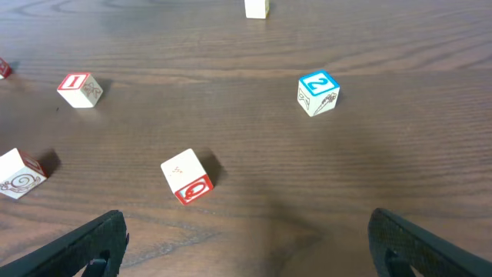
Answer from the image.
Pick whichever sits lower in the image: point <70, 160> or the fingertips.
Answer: the fingertips
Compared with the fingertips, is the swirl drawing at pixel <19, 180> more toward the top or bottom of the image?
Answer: top
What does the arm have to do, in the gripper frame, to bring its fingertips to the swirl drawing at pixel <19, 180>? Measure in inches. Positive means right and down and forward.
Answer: -8.2, 2.4, 4.7
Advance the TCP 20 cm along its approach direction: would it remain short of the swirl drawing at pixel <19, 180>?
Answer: no
